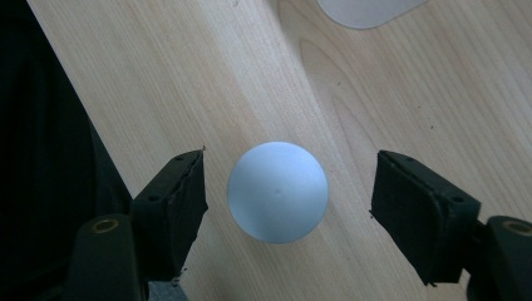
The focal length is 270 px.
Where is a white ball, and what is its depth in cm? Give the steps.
Position in the image: (277, 187)
Edges: (227, 192), (328, 192)
Span in the image = 328 - 227 = 101 px
Real span: about 3.9 cm
Depth = focal length * real span / span in the image = 270 * 3.9 / 101 = 10.4 cm
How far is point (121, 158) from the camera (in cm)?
16.0
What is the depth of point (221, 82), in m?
0.162
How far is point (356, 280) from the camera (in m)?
0.158
